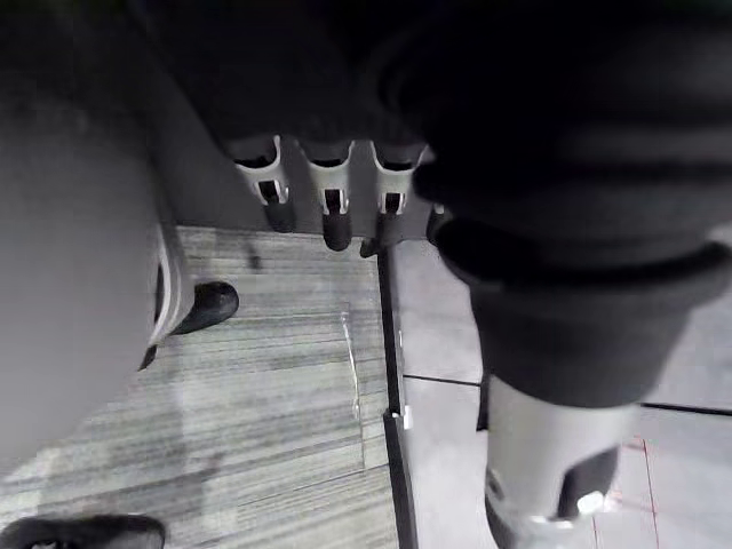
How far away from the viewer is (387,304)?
70.4 cm

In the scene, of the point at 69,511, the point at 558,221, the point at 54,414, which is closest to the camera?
the point at 558,221

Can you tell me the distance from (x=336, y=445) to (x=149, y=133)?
23.98 inches

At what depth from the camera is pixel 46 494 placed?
46.2 cm

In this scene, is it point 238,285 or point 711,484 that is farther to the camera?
point 238,285

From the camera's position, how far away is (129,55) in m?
0.147

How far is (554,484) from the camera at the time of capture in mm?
89

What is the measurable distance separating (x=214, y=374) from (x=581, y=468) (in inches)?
23.22

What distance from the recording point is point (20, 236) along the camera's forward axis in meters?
0.091

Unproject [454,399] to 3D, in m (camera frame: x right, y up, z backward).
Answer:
(0.142, -0.201, -0.618)

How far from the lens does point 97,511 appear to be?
1.599ft

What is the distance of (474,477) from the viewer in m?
0.587

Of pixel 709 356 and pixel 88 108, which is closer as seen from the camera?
pixel 88 108

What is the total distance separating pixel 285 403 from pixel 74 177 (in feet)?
1.863

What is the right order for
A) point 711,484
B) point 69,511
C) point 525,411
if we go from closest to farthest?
point 525,411, point 711,484, point 69,511

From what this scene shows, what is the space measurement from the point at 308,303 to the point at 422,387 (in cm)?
28.1

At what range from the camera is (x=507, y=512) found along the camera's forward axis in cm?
10.2

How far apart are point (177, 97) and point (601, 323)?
0.200m

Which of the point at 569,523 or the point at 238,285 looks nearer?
the point at 569,523

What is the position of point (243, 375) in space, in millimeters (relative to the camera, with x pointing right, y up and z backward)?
(-225, -151, -592)

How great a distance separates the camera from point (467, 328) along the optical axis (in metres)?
0.581

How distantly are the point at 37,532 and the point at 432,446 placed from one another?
60.5 centimetres

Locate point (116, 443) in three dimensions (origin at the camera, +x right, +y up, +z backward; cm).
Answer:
(-37.7, -22.7, -50.5)
